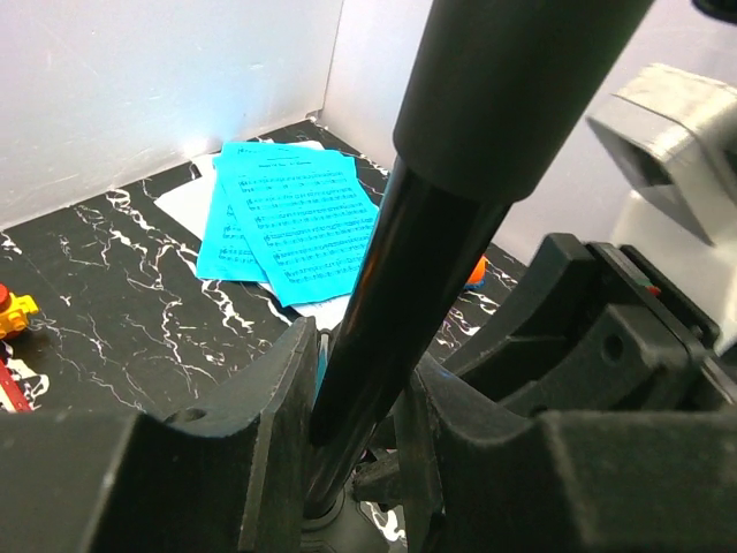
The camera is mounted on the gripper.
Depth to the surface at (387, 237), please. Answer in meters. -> 0.080 meters.
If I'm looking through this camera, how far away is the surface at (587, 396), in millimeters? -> 132 millimeters.
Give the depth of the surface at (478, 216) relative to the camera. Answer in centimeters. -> 7.0 centimeters.
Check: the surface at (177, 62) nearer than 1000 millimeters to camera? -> Yes.
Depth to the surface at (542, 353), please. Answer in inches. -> 6.8 inches.
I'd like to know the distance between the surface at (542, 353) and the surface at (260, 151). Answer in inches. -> 24.8 inches.
